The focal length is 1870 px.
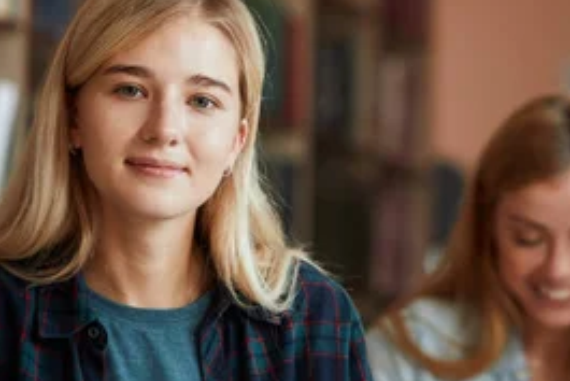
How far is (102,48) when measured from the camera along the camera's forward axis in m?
1.69

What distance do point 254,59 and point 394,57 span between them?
4508mm

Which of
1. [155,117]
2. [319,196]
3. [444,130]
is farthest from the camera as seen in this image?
[444,130]

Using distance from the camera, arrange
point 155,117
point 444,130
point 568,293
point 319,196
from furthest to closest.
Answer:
1. point 444,130
2. point 319,196
3. point 568,293
4. point 155,117

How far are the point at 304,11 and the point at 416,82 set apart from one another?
0.92m

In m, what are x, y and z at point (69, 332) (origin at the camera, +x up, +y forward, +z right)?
(-0.13, 1.69, -0.19)

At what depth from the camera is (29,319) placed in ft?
5.53

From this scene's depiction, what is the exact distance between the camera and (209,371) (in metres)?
1.72

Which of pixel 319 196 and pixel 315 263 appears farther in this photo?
pixel 319 196

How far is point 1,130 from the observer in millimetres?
3940

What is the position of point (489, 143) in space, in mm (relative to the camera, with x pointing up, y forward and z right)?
(64, 2542, 279)

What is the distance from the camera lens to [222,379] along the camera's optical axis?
172 cm

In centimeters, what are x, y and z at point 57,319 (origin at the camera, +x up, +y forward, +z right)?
(-12, 169, -20)

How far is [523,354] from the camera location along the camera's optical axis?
2478mm

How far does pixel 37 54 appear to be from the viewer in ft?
14.0

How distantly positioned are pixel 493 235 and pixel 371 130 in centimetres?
343

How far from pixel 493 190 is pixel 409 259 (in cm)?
372

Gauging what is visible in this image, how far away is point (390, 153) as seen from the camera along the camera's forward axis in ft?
20.0

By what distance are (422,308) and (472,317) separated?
67mm

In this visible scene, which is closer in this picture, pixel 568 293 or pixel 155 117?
pixel 155 117

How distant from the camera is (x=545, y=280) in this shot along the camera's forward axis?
7.87 ft

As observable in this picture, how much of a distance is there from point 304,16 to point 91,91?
12.4ft
